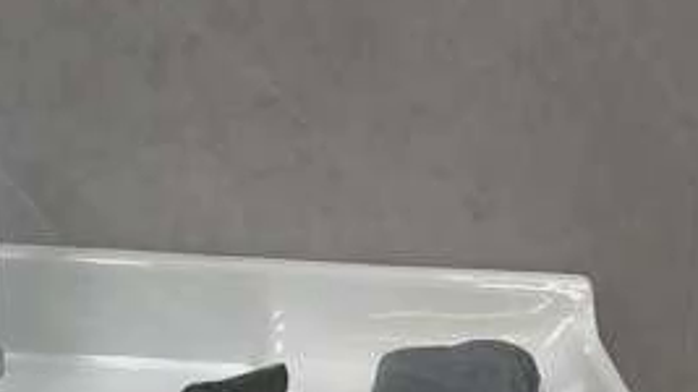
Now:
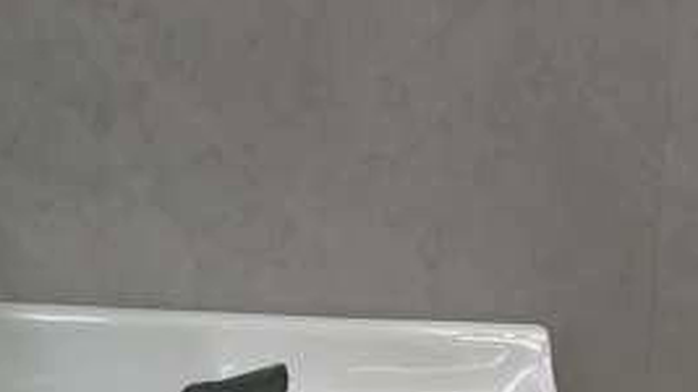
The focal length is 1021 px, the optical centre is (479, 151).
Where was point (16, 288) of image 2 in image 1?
[75, 233]
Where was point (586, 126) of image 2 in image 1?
[631, 81]
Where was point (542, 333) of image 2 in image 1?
[584, 282]
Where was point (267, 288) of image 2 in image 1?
[317, 236]
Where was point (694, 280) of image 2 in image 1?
out of view
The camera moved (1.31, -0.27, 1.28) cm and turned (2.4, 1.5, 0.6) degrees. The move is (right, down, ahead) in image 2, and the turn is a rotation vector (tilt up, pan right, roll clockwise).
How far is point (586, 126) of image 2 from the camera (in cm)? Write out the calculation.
In image 1: (631, 81)
Lens distortion: small
Corrected for the turn = (631, 81) rotated by (-2.4, -1.5, -0.6) degrees = (603, 123)
Disparity in x = 603 - 586 = 17 px
Pixels from centre = 603 - 479 = 124 px
Depth = (focal length * move right - pixels from centre * move ahead) / disparity = (1021 * 1.31 - 124 * 1.28) / 17 = (1337.51 - 158.72) / 17 = 1178.79 / 17 = 69.3 cm
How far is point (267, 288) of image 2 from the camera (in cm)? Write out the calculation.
In image 1: (317, 236)
Lens distortion: small
Corrected for the turn = (317, 236) rotated by (-2.4, -1.5, -0.6) degrees = (290, 282)
Disparity in x = 290 - 267 = 23 px
Pixels from centre = 290 - 479 = -189 px
Depth = (focal length * move right - pixels from centre * move ahead) / disparity = (1021 * 1.31 - (-189) * 1.28) / 23 = (1337.51 - (-241.92)) / 23 = 1579.43 / 23 = 68.7 cm
